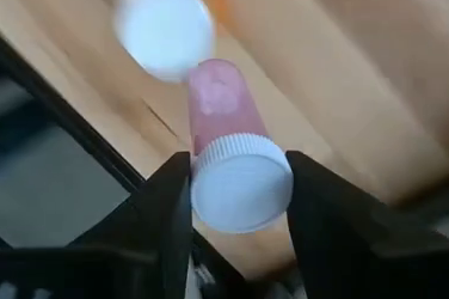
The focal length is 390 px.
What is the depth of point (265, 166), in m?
0.089
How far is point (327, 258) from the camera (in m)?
0.074
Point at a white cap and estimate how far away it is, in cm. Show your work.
Location: (241, 185)
Edges: (241, 133), (241, 232)
Size in the image = 232 − 133 = 99 px
Real size ≈ 2.5 cm
Distance = focal length × real size / size in the image = 390 × 2.5 / 99 = 9.8 cm
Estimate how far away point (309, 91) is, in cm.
25.1
